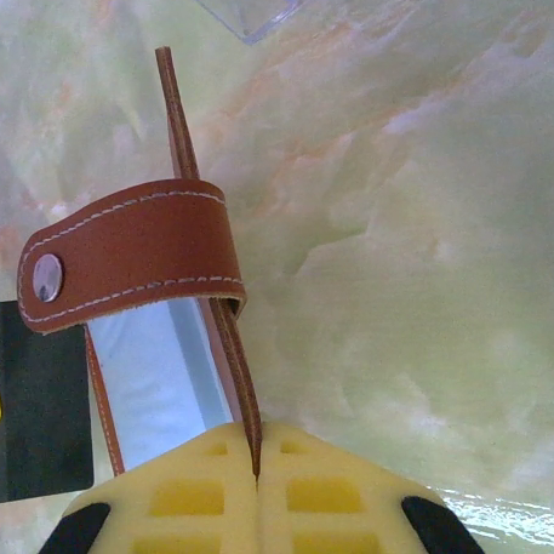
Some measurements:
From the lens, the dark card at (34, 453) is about 8in away.
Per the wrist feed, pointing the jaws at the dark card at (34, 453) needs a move down.
